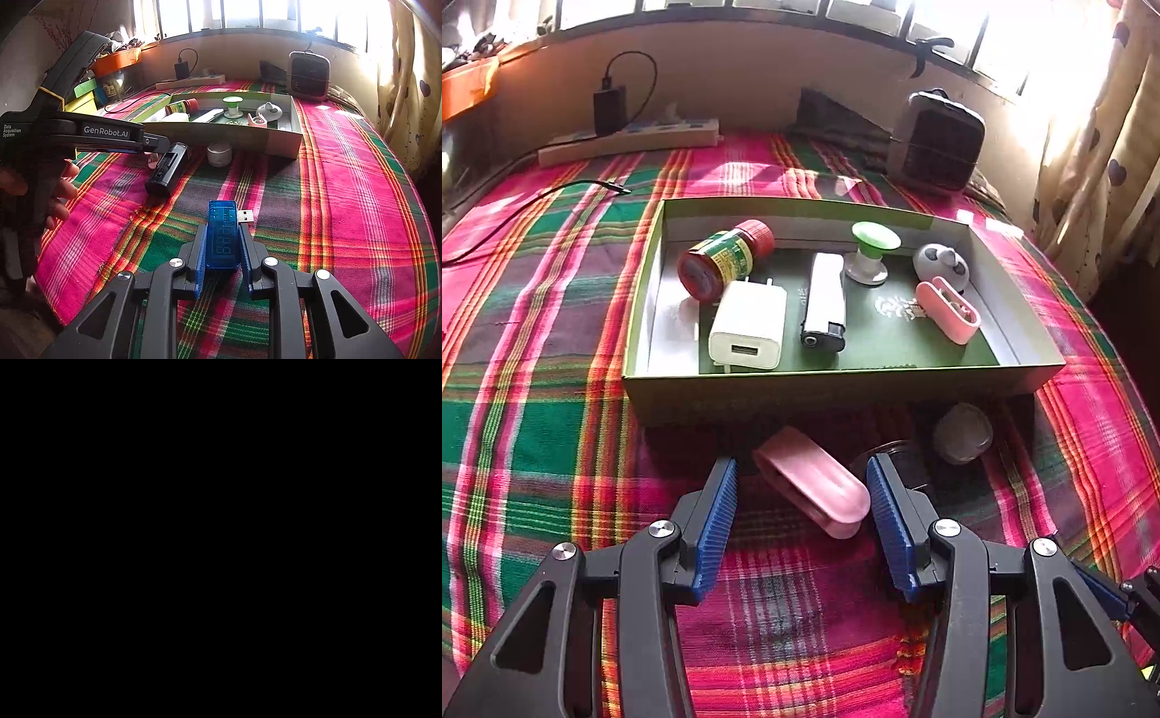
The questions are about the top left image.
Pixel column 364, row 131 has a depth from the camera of 26.0 centimetres.
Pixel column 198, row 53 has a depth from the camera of 54.2 centimetres.
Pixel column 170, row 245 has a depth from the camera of 12.3 centimetres.
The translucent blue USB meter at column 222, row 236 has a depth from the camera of 10.8 centimetres.
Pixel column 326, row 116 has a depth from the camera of 29.9 centimetres.
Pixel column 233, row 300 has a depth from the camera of 9.0 centimetres.
